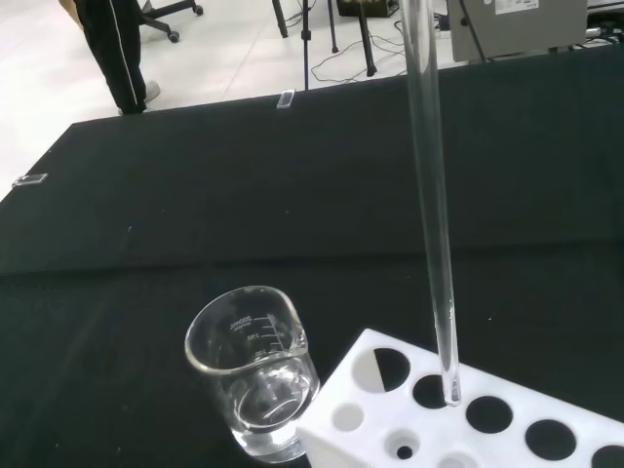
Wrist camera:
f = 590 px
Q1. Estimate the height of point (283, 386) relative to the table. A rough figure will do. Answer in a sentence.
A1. Measured up from the table, point (283, 386) is at 0.06 meters.

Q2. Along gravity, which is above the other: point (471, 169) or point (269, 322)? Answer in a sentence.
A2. Of point (471, 169) and point (269, 322), point (269, 322) is higher.

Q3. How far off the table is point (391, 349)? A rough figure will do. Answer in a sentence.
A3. Point (391, 349) is 0.09 meters above the table.

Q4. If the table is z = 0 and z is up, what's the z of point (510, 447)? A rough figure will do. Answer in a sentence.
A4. Relative to the table, the height of point (510, 447) is 0.09 meters.

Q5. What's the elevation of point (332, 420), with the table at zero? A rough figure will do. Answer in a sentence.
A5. Measured up from the table, point (332, 420) is at 0.09 meters.

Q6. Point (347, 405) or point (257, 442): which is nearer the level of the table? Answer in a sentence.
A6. The one that's lower is point (257, 442).

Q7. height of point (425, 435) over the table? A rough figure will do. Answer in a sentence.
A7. Relative to the table, the height of point (425, 435) is 0.09 meters.

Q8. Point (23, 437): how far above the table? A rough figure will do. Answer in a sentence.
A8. Measured up from the table, point (23, 437) is at 0.00 meters.

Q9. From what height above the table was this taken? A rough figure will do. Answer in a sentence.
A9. The camera is 0.34 meters above the table.

